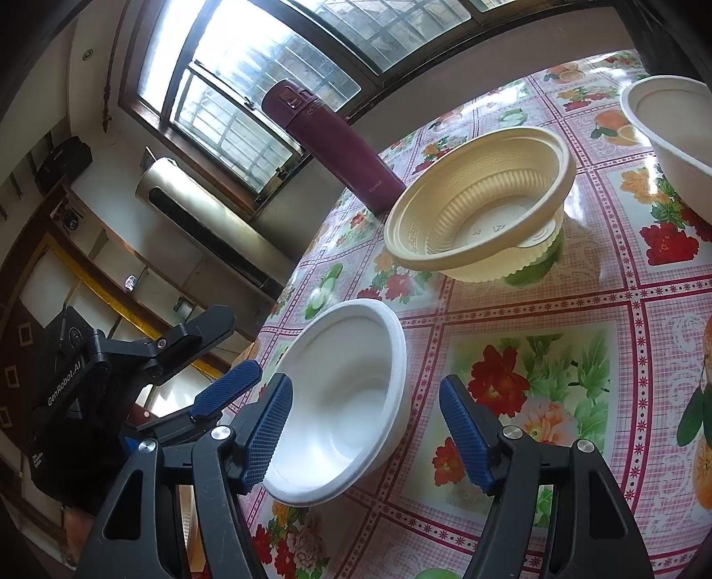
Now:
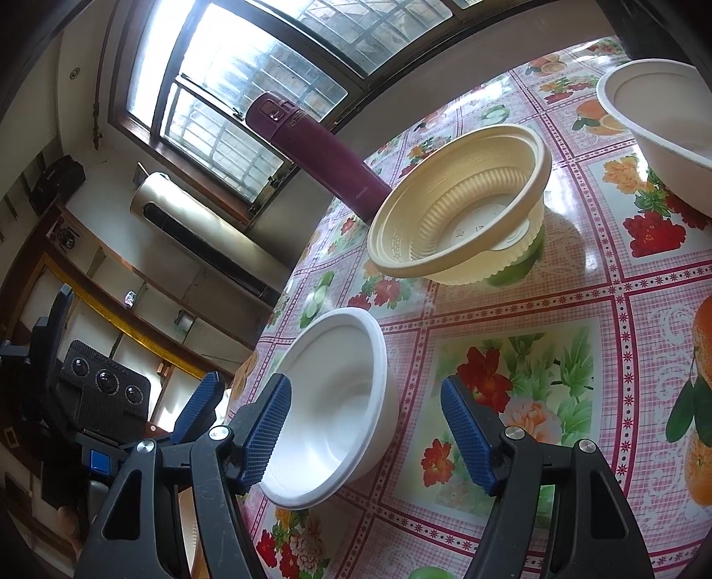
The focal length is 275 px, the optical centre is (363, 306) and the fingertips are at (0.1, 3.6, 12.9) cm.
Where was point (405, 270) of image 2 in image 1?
[422, 263]
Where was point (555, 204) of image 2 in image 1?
[573, 209]
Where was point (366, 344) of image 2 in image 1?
[381, 336]
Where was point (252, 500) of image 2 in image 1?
[251, 495]
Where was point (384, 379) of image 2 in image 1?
[403, 372]
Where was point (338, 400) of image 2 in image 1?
[346, 395]
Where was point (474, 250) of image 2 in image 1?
[493, 248]
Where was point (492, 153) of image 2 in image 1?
[513, 154]
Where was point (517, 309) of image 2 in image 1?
[535, 309]
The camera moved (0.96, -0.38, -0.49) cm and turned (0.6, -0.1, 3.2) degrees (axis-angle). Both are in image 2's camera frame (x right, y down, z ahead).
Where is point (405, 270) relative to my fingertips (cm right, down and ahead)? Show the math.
Same point in image 1: (422, 263)
Lens distortion: too large to triangulate
Depth by eye ≈ 14.3 cm
Right of the camera = (x - centre x) · depth / focal length = (405 - 363) · 14.3 / 275 = 2.2 cm
Down from the camera = (y - centre y) · depth / focal length = (270 - 306) · 14.3 / 275 = -1.9 cm
Offset = (right, down, depth) - fingertips = (2.2, -1.9, 14.3) - (0.1, 3.6, 12.9) = (2.1, -5.5, 1.4) cm
If I closed now, would that point be between the fingertips? no
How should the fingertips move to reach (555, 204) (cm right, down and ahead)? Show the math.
Same point in image 1: (573, 209)
Lens distortion: too large to triangulate
Depth by eye ≈ 13.9 cm
Right of the camera ≈ 12.7 cm
Down from the camera ≈ -6.7 cm
Offset = (right, down, depth) - fingertips = (12.7, -6.7, 13.9) - (0.1, 3.6, 12.9) = (12.6, -10.3, 1.0) cm
If I closed now, would that point be between the fingertips? no
